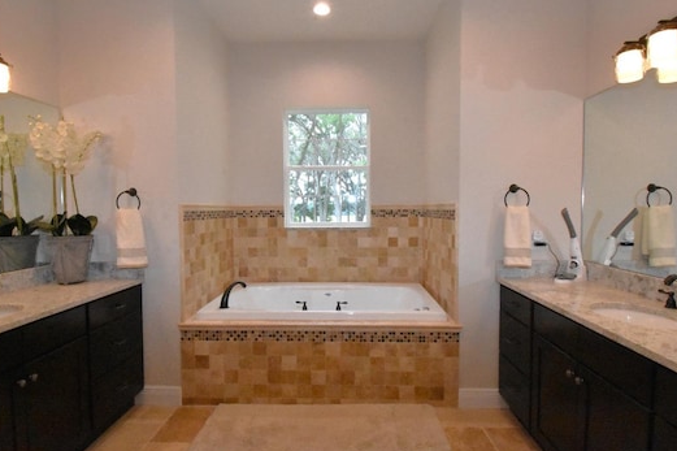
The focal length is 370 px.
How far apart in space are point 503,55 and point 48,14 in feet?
9.99

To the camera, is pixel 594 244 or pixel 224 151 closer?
pixel 594 244

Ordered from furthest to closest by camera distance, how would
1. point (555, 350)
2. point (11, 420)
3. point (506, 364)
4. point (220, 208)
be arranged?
point (220, 208), point (506, 364), point (555, 350), point (11, 420)

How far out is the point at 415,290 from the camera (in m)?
3.24

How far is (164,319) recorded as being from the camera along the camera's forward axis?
8.26 feet

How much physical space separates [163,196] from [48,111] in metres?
0.94

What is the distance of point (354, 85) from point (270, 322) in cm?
230

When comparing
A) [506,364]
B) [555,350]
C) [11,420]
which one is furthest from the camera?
[506,364]

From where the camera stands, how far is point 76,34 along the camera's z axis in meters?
2.51

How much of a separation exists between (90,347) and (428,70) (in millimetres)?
3245

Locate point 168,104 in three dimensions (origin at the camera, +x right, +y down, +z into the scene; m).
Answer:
(-1.14, -0.81, 2.47)

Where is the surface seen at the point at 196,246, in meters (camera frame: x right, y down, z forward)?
(-1.05, 0.15, 2.75)

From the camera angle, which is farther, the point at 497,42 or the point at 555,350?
the point at 497,42

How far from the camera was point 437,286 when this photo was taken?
3.02 metres

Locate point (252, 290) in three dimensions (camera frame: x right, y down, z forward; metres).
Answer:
(-0.77, 0.58, 3.33)

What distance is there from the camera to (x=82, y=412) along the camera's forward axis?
1.96m

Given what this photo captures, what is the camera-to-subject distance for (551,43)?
246 centimetres

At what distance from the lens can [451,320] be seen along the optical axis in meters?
2.53

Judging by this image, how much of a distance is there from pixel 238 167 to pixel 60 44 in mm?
1553

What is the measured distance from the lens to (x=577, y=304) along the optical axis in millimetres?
1825

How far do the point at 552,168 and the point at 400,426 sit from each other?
1.91 meters

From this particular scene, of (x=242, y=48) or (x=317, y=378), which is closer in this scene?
(x=317, y=378)

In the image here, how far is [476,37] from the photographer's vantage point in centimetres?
244
